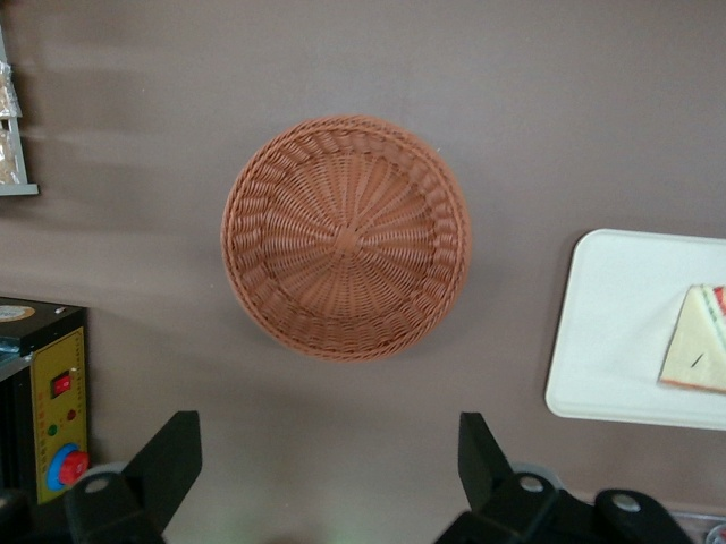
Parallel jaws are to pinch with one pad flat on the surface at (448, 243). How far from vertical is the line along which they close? About 63°
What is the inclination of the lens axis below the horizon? About 77°
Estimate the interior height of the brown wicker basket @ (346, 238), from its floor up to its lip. About 4.7 cm
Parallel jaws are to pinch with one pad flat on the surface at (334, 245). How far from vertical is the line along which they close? About 1°
